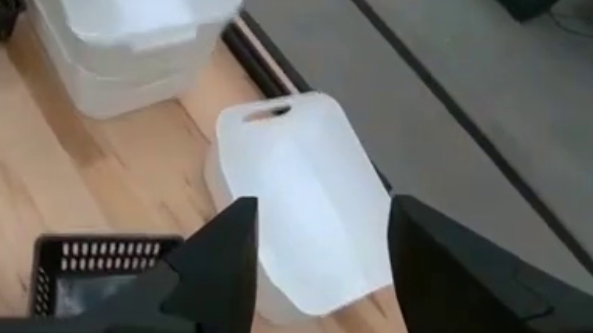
shallower of the surface at 489,70 and the surface at 324,83 ... the surface at 324,83
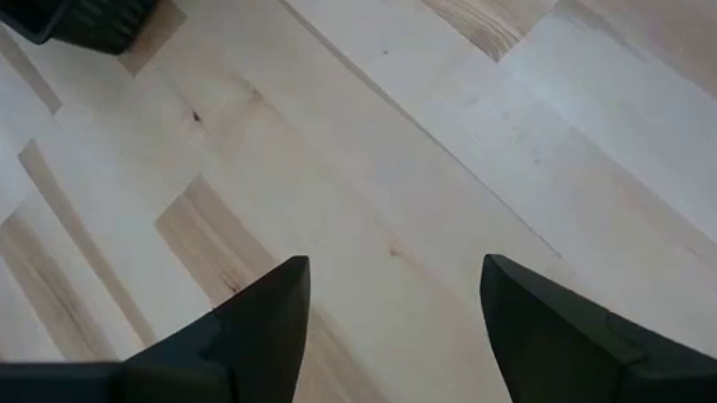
shallower of the surface at 703,0 and the surface at 22,175 ... the surface at 703,0
